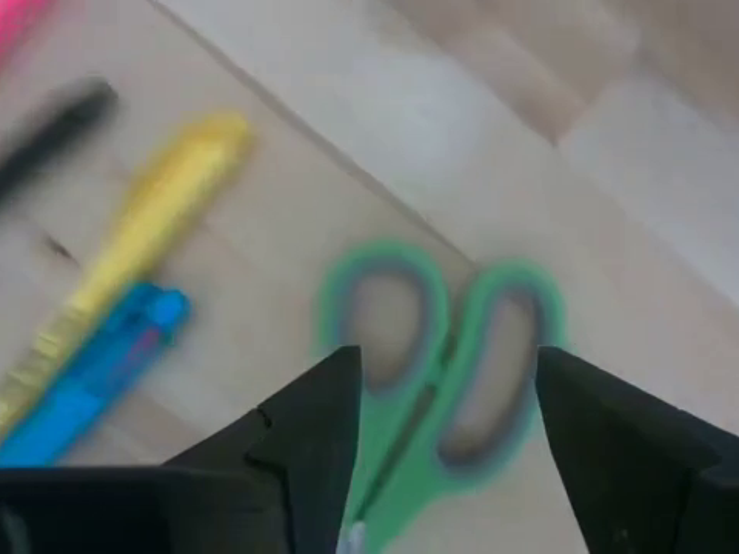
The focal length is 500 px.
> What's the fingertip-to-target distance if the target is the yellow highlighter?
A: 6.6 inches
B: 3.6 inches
B: 3.6 inches
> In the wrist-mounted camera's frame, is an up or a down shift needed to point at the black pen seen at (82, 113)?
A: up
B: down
A: up
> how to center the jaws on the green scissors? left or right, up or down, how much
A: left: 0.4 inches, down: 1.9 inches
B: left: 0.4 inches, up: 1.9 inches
A: left: 0.4 inches, down: 1.9 inches
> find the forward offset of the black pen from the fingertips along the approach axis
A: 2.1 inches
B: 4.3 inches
A: 2.1 inches
